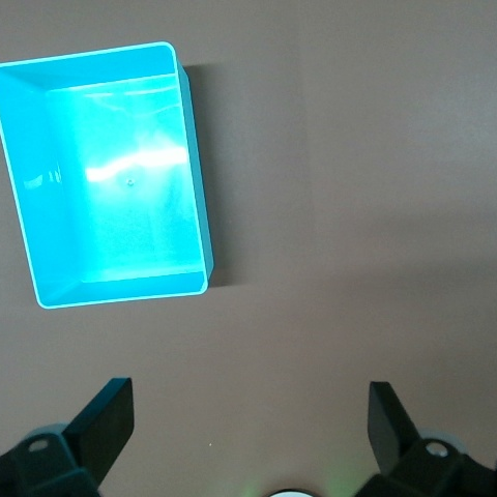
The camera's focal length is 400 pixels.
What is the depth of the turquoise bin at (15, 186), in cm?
51.7
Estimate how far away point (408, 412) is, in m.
0.67
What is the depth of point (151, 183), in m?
0.62
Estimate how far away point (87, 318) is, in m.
0.66
